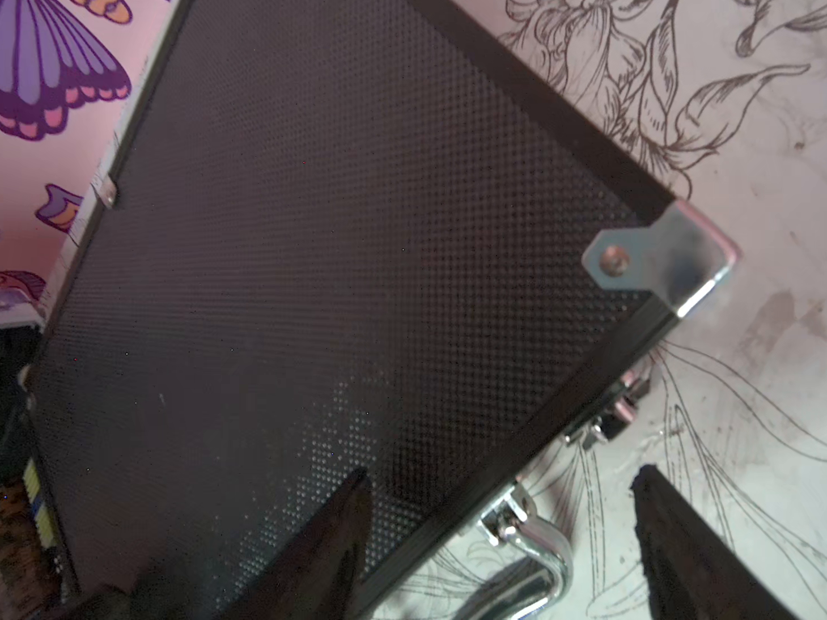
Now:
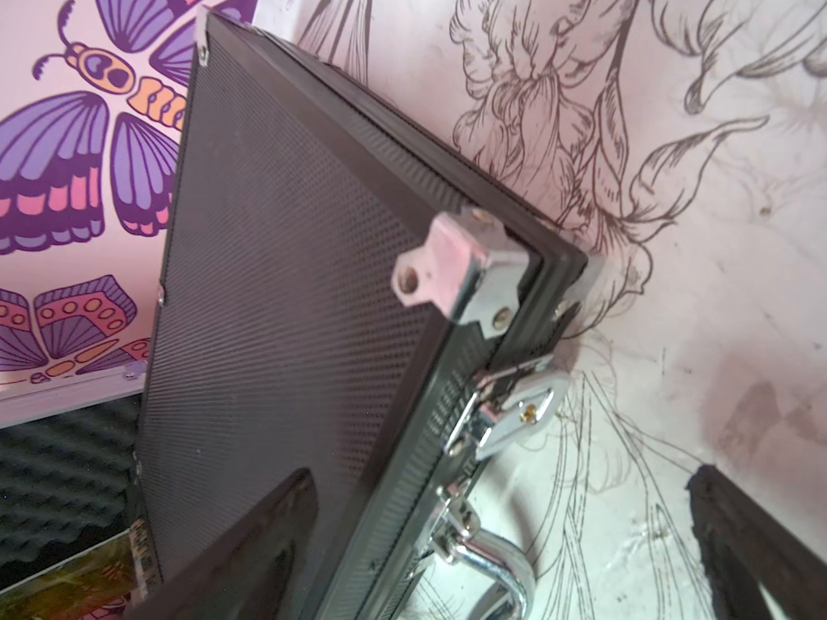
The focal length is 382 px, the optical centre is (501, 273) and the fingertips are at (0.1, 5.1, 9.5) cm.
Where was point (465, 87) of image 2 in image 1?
[504, 8]
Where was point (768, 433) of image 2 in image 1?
[783, 333]
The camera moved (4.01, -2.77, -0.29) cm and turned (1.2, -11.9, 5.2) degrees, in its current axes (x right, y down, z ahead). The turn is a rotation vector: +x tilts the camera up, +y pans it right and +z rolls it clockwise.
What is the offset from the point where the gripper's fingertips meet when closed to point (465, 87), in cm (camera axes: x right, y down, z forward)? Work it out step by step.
Same point in image 1: (504, 8)
Lens distortion: small
Without the rotation = (504, 8) rotated by (-1.2, 11.9, -5.2) degrees = (560, 13)
Shift in x = 560 - 465 = 95 px
Pixels from centre = 560 - 501 = 59 px
Depth = (focal length * move right - pixels from centre * move ahead) / shift = (382 * 4.01 - 59 * (-0.29)) / 95 = (1531.82 - (-17.11)) / 95 = 1548.93 / 95 = 16.3 cm
Right of the camera ≈ -1.5 cm
Down from the camera ≈ -7.4 cm
Offset = (right, down, depth) - fingertips = (-1.5, -7.4, 16.3) - (0.1, 5.1, 9.5) = (-1.6, -12.5, 6.8) cm
Would the fingertips close on that exact spot? no
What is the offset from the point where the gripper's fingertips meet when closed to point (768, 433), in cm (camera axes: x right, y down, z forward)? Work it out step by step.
Same point in image 1: (783, 333)
Lens distortion: small
Without the rotation = (783, 333) rotated by (-1.2, 11.9, -5.2) degrees = (938, 319)
Shift in x = 938 - 768 = 170 px
Pixels from centre = 938 - 501 = 437 px
Depth = (focal length * move right - pixels from centre * move ahead) / shift = (382 * 4.01 - 437 * (-0.29)) / 170 = (1531.82 - (-126.73)) / 170 = 1658.55 / 170 = 9.8 cm
Right of the camera ≈ 6.9 cm
Down from the camera ≈ 3.8 cm
Offset = (right, down, depth) - fingertips = (6.9, 3.8, 9.8) - (0.1, 5.1, 9.5) = (6.8, -1.3, 0.3) cm
Would the fingertips close on that exact spot? no
